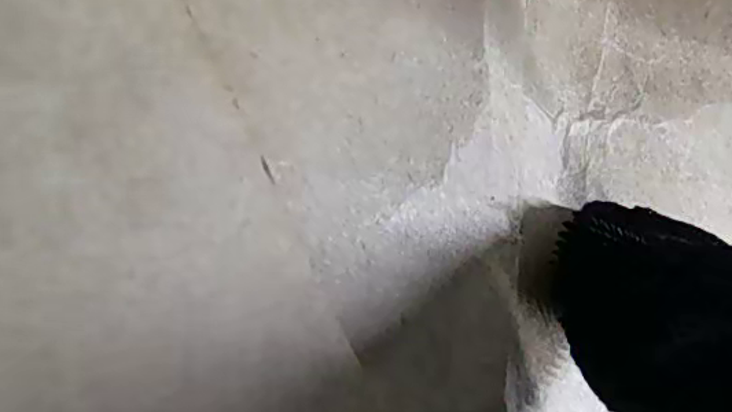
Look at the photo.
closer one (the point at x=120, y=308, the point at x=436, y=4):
The point at x=120, y=308.
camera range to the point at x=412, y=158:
106 mm.
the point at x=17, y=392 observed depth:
78 mm.
